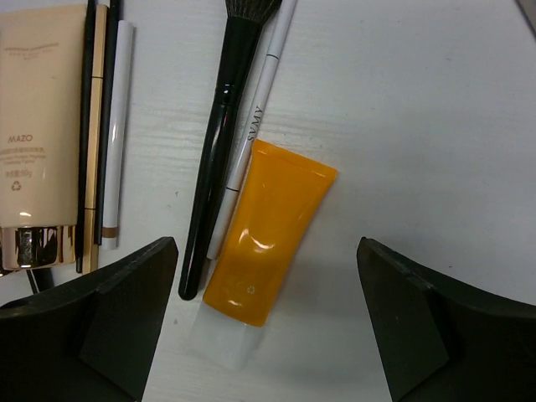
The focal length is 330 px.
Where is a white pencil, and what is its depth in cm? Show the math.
Pixel: (126, 29)
Edge pixels: (108, 249), (125, 21)
Apparent span = √((125 - 108)² + (249 - 21)²) = 229 px
Real span ≈ 12.8 cm
Distance from the camera = focal length · real span / apparent span = 330 · 12.8 / 229 = 18.4 cm
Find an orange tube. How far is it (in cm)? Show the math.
Pixel: (287, 184)
Edge pixels: (234, 318), (297, 154)
Apparent span = √((297 - 234)² + (318 - 154)²) = 176 px
Real span ≈ 9.0 cm
Distance from the camera = focal length · real span / apparent span = 330 · 9.0 / 176 = 16.9 cm
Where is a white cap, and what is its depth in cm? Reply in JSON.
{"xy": [228, 341], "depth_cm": 17.2}
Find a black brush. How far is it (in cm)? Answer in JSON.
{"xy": [248, 16], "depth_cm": 16.9}
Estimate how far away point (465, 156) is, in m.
0.17
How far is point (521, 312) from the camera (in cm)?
6.5
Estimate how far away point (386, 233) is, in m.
0.18
